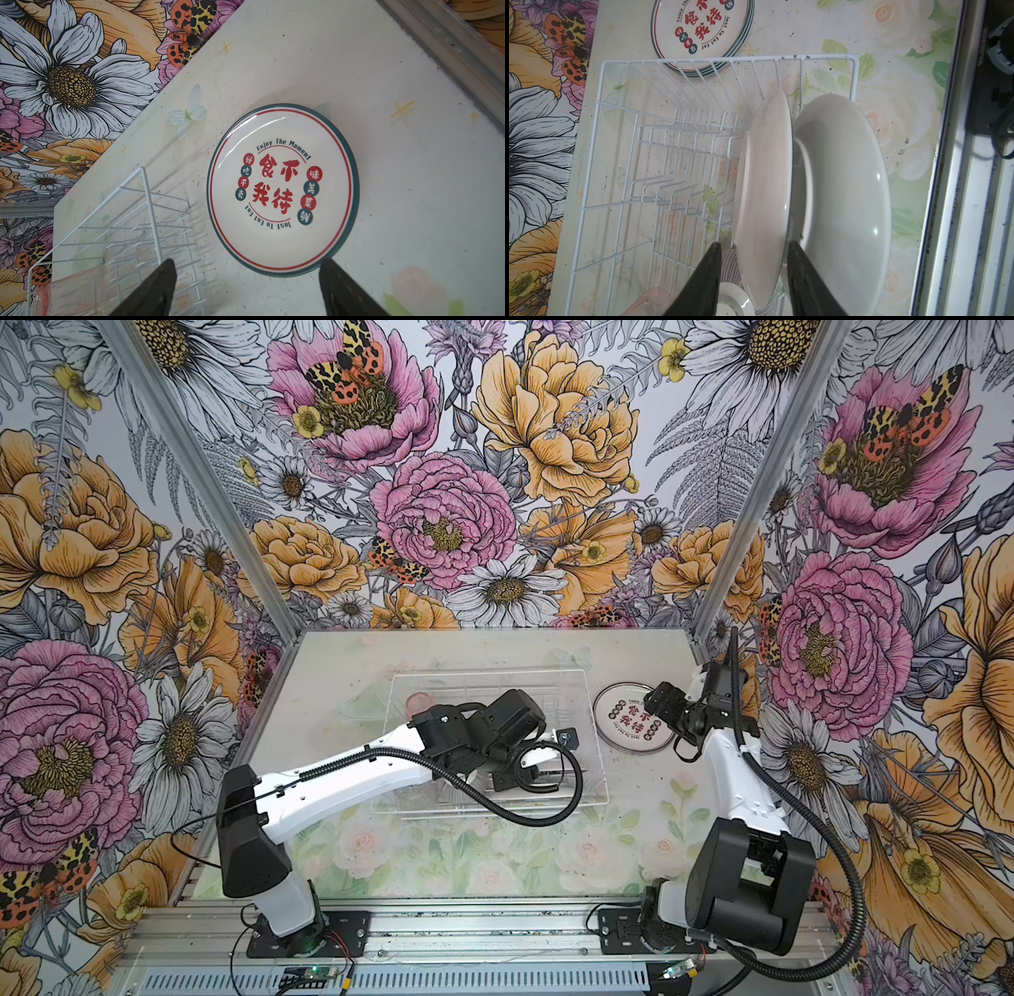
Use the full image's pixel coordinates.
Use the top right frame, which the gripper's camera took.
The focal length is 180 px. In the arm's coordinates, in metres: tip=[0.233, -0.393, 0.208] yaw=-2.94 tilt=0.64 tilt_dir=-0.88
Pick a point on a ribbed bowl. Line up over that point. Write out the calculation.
Ribbed bowl: at (729, 274)
Going straight down, the gripper lands at: (762, 242)
Error right in the image ≈ -0.079 m
Error up in the image ≈ -0.086 m
Image right, in the arm's axes = (cos(yaw), sin(yaw)) = (cos(-2.94), sin(-2.94)) = (-0.980, -0.200)
Image up, in the arm's axes = (-sin(yaw), cos(yaw)) = (0.200, -0.980)
Move = error right × image right + error up × image up = -0.079 × (-0.980, -0.200) + (-0.086) × (0.200, -0.980) = (0.060, 0.100) m
Goal = tip + move = (0.233, -0.393) + (0.060, 0.100) = (0.293, -0.293) m
Distance to move = √(0.060² + 0.100²) = 0.117 m
Lined up before moving (within 0.02 m)? 0.117 ≥ 0.02, so no
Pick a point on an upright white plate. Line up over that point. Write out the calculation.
Upright white plate: at (763, 178)
Going straight down, the gripper lands at: (762, 242)
Error right in the image ≈ 0.000 m
Error up in the image ≈ 0.037 m
Image right, in the arm's axes = (cos(yaw), sin(yaw)) = (cos(-2.94), sin(-2.94)) = (-0.980, -0.200)
Image up, in the arm's axes = (-sin(yaw), cos(yaw)) = (0.200, -0.980)
Move = error right × image right + error up × image up = 0.000 × (-0.980, -0.200) + 0.037 × (0.200, -0.980) = (0.007, -0.036) m
Goal = tip + move = (0.233, -0.393) + (0.007, -0.036) = (0.240, -0.429) m
Distance to move = √(0.007² + (-0.036)²) = 0.037 m
Lined up before moving (within 0.02 m)? 0.037 ≥ 0.02, so no
